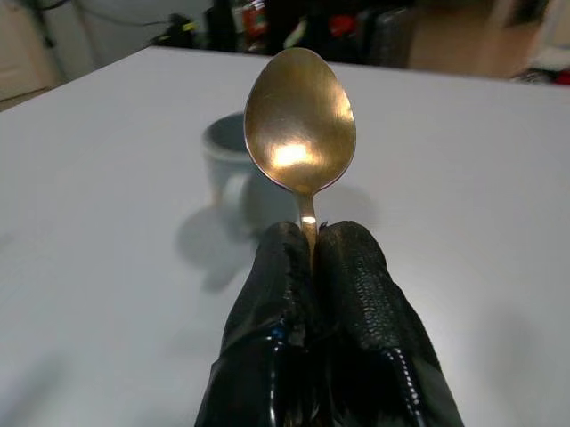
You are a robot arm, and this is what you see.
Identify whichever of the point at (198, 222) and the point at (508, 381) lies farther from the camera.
point at (198, 222)
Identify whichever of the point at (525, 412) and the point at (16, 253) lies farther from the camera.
point at (16, 253)
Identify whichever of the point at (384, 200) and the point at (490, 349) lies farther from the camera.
point at (384, 200)
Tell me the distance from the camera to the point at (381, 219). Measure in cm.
29.2
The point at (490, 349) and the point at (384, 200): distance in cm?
14.0
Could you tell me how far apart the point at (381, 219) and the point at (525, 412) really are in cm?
15.1
